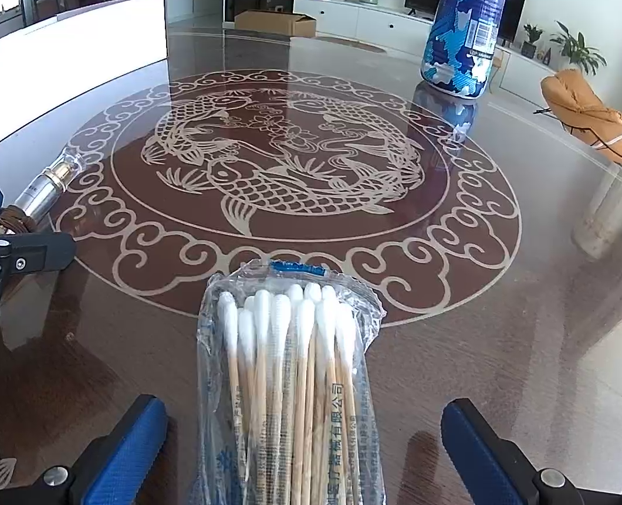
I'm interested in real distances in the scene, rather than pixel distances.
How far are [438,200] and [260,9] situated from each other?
11.637ft

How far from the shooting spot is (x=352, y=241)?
18.4cm

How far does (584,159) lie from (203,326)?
0.48 meters

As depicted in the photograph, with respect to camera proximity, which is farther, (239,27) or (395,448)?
(239,27)

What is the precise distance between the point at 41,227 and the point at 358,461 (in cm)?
21.0

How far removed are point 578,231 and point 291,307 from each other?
0.812 feet

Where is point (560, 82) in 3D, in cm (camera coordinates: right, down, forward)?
(137.1, -100.2, 149.8)

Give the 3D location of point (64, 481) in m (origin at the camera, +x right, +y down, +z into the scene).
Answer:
(-0.057, 0.050, 0.055)

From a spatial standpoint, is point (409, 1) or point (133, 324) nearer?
point (133, 324)

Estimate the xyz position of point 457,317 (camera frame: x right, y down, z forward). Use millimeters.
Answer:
(68, 28, 156)

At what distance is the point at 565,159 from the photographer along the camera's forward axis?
1.097ft

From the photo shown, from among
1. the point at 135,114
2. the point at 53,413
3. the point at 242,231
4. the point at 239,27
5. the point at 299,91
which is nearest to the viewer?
the point at 53,413

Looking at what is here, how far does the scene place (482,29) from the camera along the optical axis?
0.33m

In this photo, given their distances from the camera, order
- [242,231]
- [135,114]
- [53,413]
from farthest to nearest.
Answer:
[135,114], [242,231], [53,413]

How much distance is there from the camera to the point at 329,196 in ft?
0.69

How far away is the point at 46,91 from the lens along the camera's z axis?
0.962 feet

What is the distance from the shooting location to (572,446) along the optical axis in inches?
4.36

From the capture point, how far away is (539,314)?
163 mm

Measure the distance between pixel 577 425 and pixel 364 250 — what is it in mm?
137

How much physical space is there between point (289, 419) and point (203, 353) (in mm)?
34

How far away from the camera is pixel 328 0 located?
98.20 inches

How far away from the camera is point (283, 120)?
0.28 metres

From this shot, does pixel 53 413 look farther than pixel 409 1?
No
